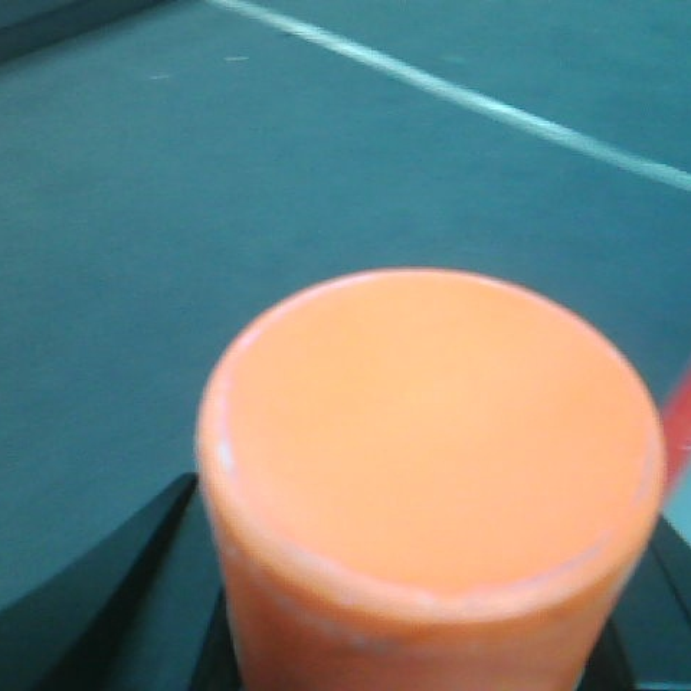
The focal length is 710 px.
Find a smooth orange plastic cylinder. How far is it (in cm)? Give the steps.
Position in the image: (432, 461)
Endpoints: (200, 480), (664, 480)
Size in the image = 664 − 200 = 464 px
Physical size ≈ 4.9 cm
Depth = focal length × physical size ÷ size in the image = 710 × 4.9 ÷ 464 = 7.5 cm
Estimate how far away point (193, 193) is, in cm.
71.2
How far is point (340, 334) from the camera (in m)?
0.087
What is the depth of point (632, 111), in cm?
82.4
